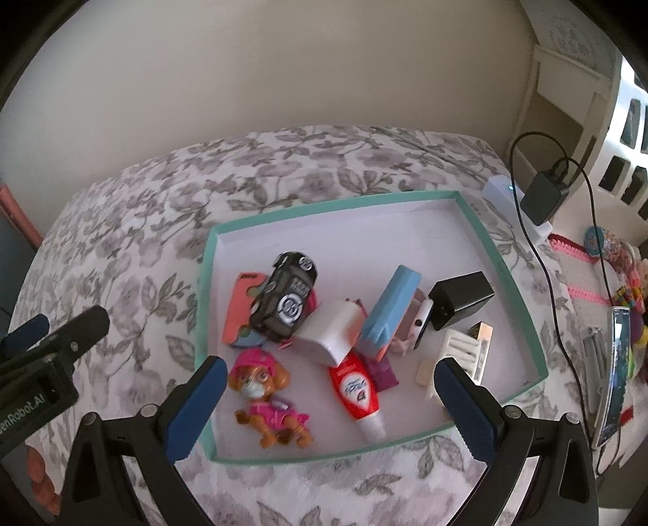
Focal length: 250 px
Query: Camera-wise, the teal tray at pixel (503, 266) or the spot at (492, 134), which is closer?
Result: The teal tray at pixel (503, 266).
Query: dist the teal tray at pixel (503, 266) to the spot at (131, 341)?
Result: About 0.412 metres.
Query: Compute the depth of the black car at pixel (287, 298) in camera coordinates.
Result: About 0.168 metres.
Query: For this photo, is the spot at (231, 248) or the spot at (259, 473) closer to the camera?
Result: The spot at (259, 473).
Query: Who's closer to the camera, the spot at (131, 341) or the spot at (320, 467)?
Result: The spot at (320, 467).
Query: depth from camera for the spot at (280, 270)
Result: About 0.185 metres.
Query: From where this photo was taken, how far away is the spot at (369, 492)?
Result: About 0.143 metres.
